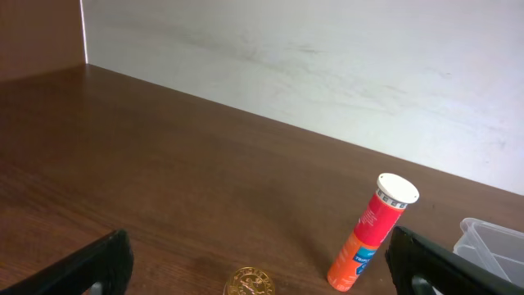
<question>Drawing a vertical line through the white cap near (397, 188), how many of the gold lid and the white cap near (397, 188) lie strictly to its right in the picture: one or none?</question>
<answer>none</answer>
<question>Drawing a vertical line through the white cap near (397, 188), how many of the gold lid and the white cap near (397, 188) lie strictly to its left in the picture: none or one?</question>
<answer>one</answer>
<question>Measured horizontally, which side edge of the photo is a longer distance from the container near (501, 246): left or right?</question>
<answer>left</answer>
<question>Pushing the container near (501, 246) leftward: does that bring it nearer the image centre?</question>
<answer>yes</answer>
